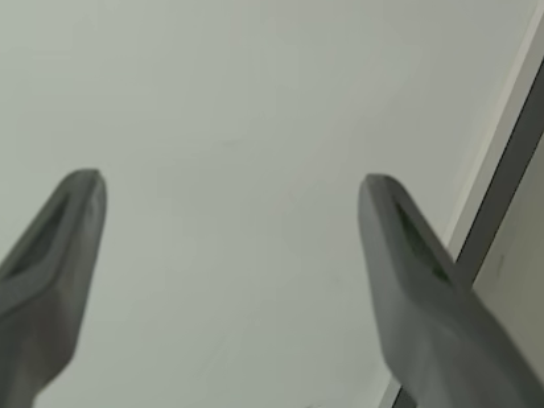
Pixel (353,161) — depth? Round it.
Around 73 cm.
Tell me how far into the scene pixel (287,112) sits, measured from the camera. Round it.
The depth is 69 cm.
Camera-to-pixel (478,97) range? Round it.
Its depth is about 71 cm.
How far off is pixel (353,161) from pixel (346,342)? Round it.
My estimate is 29 cm.
